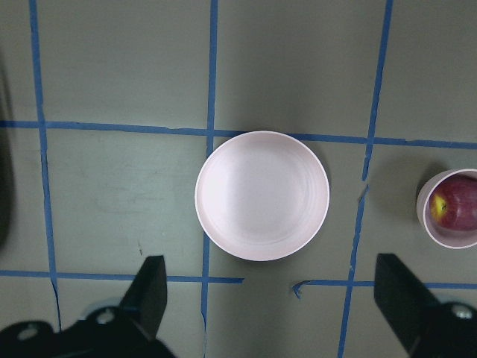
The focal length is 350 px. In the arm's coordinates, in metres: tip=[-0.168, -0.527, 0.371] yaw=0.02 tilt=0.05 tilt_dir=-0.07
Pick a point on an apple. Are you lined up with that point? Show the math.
Apple: pixel (452, 201)
Where the gripper would land: (245, 152)
Gap right in the picture ≈ 0.291 m
Gap up in the picture ≈ -0.069 m
Picture right, in the arm's axes = (cos(yaw), sin(yaw)) = (cos(0.02), sin(0.02)) = (1.000, 0.020)
Picture up, in the arm's axes = (-sin(yaw), cos(yaw)) = (-0.020, 1.000)
Move = gap right × picture right + gap up × picture up = 0.291 × (1.000, 0.020) + (-0.069) × (-0.020, 1.000) = (0.292, -0.063) m
New position = tip + move = (-0.168, -0.527) + (0.292, -0.063) = (0.124, -0.590) m
Length of the move = √(0.292² + (-0.063)²) = 0.299 m
Lined up (within 0.02 m)? 0.299 ≥ 0.02, so no
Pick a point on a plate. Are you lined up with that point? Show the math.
Plate: pixel (262, 186)
Where the gripper would land: (245, 152)
Gap right in the picture ≈ 0.025 m
Gap up in the picture ≈ -0.053 m
Picture right, in the arm's axes = (cos(yaw), sin(yaw)) = (cos(0.02), sin(0.02)) = (1.000, 0.020)
Picture up, in the arm's axes = (-sin(yaw), cos(yaw)) = (-0.020, 1.000)
Move = gap right × picture right + gap up × picture up = 0.025 × (1.000, 0.020) + (-0.053) × (-0.020, 1.000) = (0.026, -0.052) m
New position = tip + move = (-0.168, -0.527) + (0.026, -0.052) = (-0.142, -0.579) m
Length of the move = √(0.026² + (-0.052)²) = 0.058 m
Lined up (within 0.02 m)? 0.058 ≥ 0.02, so no
